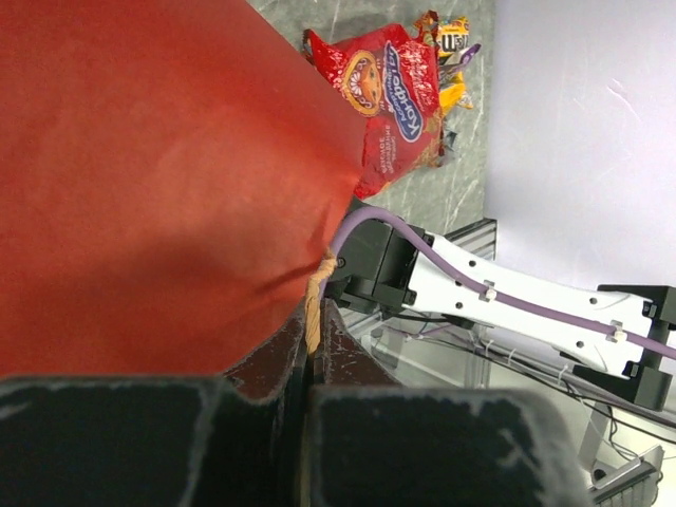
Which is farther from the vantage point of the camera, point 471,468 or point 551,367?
point 551,367

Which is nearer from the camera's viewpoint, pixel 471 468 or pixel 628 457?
pixel 471 468

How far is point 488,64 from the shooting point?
0.756 metres

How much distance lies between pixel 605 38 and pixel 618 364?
624 millimetres

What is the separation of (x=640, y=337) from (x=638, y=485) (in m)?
0.552

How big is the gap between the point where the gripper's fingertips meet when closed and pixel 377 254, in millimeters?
171

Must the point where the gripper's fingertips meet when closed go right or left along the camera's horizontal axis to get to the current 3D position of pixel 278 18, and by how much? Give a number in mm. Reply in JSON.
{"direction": "left", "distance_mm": 64}

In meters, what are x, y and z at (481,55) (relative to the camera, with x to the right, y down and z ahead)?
(0.257, -0.358, 0.731)

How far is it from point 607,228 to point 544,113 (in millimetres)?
243

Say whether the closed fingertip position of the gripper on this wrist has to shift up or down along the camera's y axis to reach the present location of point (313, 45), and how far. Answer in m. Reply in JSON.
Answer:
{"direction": "up", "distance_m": 0.241}

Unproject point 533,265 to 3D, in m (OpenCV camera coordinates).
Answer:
(0.417, 0.020, 0.871)

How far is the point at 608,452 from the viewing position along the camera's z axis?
0.803 metres

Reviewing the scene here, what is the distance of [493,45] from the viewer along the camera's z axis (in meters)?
0.801

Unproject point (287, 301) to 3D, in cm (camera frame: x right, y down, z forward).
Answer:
(-1.9, 1.8, 16.3)

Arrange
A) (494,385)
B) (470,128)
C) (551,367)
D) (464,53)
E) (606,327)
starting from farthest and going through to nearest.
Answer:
(494,385) → (551,367) → (470,128) → (464,53) → (606,327)

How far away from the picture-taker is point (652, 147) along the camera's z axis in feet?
2.188

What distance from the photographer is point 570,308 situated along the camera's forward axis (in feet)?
0.995

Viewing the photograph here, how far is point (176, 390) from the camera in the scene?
34mm

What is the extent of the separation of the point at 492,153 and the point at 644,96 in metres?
0.270

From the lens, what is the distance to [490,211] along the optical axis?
0.906 meters

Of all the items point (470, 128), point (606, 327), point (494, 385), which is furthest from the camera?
point (494, 385)

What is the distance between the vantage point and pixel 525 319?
30.6cm

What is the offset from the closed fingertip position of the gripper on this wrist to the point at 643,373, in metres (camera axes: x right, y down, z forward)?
(0.215, 0.064, 0.139)

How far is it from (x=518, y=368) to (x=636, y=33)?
2.183 ft

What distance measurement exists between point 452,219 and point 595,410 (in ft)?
1.587

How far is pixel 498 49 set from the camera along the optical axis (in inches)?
31.40

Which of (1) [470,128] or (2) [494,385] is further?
(2) [494,385]
